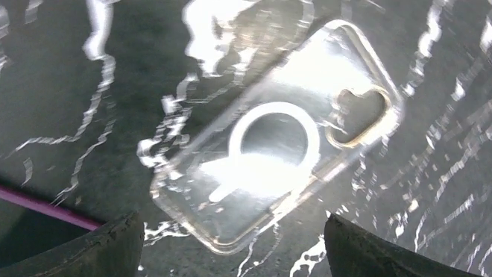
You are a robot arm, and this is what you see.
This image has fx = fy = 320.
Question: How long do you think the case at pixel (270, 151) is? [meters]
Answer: 0.159

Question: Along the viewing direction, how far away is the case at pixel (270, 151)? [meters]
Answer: 0.203

